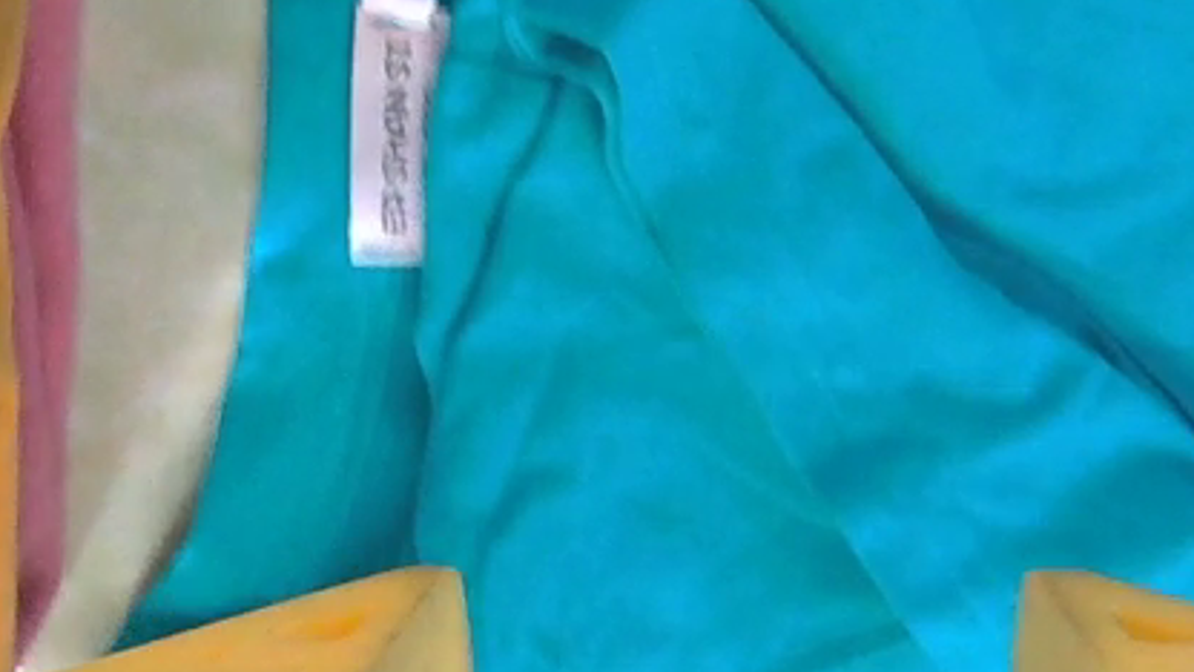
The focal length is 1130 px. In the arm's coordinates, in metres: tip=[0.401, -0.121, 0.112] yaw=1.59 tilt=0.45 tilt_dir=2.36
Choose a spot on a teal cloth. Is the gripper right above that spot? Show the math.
Teal cloth: pixel (985, 124)
Where the gripper would land: (554, 275)
Offset right in the image ≈ 0.076 m
Offset up in the image ≈ 0.022 m
Image right, in the arm's axes = (cos(yaw), sin(yaw)) = (cos(1.59), sin(1.59)) = (-0.019, 1.000)
Image up, in the arm's axes = (-sin(yaw), cos(yaw)) = (-1.000, -0.019)
Move = offset right × image right + offset up × image up = 0.076 × (-0.019, 1.000) + 0.022 × (-1.000, -0.019) = (-0.023, 0.076) m
Target = tip + move = (0.401, -0.121) + (-0.023, 0.076) = (0.378, -0.045) m
Distance to move = √((-0.023)² + 0.076²) = 0.079 m
Lined up (within 0.02 m)? 0.079 ≥ 0.02, so no
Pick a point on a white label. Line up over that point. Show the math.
White label: pixel (403, 24)
Where the gripper would land: (554, 275)
Offset right in the image ≈ -0.022 m
Offset up in the image ≈ 0.040 m
Image right, in the arm's axes = (cos(yaw), sin(yaw)) = (cos(1.59), sin(1.59)) = (-0.019, 1.000)
Image up, in the arm's axes = (-sin(yaw), cos(yaw)) = (-1.000, -0.019)
Move = offset right × image right + offset up × image up = -0.022 × (-0.019, 1.000) + 0.040 × (-1.000, -0.019) = (-0.040, -0.023) m
Target = tip + move = (0.401, -0.121) + (-0.040, -0.023) = (0.361, -0.144) m
Distance to move = √((-0.040)² + (-0.023)²) = 0.046 m
Lined up to begin with (within 0.02 m)? 0.046 ≥ 0.02, so no
